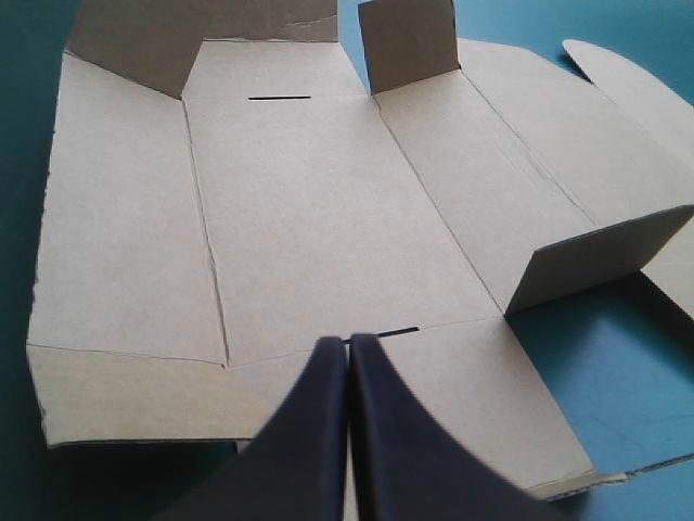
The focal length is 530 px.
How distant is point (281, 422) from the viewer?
8.2 centimetres

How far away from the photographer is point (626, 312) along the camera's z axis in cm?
35.5

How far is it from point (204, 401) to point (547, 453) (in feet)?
0.578

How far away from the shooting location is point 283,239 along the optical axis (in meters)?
0.347

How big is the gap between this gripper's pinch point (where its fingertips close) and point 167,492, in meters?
0.167

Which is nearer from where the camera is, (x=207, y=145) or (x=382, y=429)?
(x=382, y=429)

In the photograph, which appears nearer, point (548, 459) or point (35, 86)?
point (548, 459)

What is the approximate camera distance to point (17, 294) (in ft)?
0.960

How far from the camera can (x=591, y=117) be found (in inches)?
20.16

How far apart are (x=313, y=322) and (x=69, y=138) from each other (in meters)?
0.199

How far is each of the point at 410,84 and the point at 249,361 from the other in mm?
321

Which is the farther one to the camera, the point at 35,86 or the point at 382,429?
the point at 35,86

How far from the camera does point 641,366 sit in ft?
1.079

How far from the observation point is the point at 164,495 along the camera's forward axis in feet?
0.786

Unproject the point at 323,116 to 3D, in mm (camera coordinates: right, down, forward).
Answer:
(-16, -98, 448)

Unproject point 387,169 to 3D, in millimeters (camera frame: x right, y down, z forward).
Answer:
(34, -49, 412)

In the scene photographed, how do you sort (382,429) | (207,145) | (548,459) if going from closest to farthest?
(382,429) < (548,459) < (207,145)

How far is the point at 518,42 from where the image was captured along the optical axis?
0.612 meters

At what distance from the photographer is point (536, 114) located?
1.640 ft

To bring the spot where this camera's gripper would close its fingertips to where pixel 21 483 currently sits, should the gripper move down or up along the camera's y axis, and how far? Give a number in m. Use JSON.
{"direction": "down", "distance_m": 0.076}

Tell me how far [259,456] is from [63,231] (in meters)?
0.262

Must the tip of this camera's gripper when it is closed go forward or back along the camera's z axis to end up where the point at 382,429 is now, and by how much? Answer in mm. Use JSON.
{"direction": "back", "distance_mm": 41}

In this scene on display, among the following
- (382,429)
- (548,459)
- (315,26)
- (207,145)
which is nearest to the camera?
(382,429)

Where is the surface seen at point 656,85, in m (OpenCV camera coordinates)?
(0.336, -0.160, 0.581)

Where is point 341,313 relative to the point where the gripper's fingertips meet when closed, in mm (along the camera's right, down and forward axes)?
(-3, 15, 197)

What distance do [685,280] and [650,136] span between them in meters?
0.187

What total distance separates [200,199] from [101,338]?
0.128m
